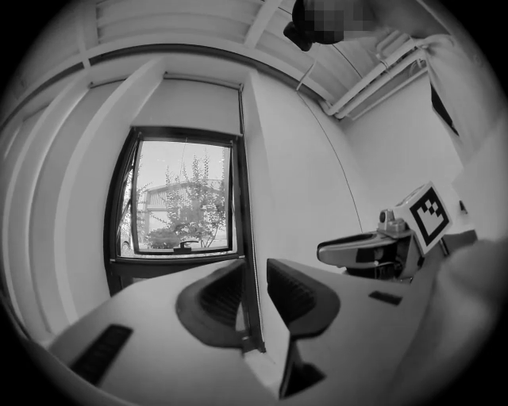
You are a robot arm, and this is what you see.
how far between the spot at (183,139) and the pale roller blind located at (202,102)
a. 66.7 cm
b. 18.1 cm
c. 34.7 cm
c
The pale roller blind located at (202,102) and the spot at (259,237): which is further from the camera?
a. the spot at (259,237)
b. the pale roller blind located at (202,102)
b
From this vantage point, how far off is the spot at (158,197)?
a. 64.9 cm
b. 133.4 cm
a
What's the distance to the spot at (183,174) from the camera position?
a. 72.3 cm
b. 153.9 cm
a
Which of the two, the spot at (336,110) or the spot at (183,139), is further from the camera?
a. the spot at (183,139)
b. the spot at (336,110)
b
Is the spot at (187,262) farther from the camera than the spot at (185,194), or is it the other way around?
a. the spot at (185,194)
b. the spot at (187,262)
a
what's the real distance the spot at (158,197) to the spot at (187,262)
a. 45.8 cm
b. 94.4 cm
a
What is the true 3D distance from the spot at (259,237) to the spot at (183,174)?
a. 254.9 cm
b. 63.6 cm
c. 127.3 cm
b
